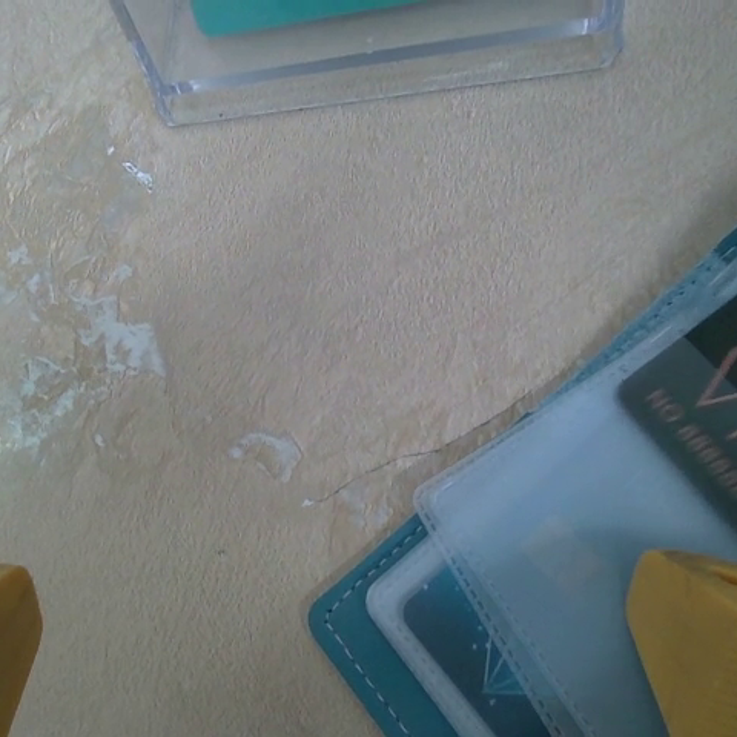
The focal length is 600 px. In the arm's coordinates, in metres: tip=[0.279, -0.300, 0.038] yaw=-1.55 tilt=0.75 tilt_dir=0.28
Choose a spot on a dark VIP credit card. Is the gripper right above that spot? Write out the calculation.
Dark VIP credit card: pixel (725, 399)
Spot straight below the gripper: (354, 572)
Offset right in the picture ≈ 0.066 m
Offset up in the picture ≈ 0.030 m
Picture right, in the arm's axes = (cos(yaw), sin(yaw)) = (cos(-1.55), sin(-1.55)) = (0.021, -1.000)
Picture up, in the arm's axes = (-sin(yaw), cos(yaw)) = (1.000, 0.021)
Move = offset right * picture right + offset up * picture up = 0.066 * (0.021, -1.000) + 0.030 * (1.000, 0.021) = (0.031, -0.065) m
Goal = tip + move = (0.279, -0.300) + (0.031, -0.065) = (0.310, -0.365) m
Length of the move = sqrt(0.031^2 + (-0.065)^2) = 0.072 m
Lined up (within 0.02 m)? 0.072 >= 0.02, so no
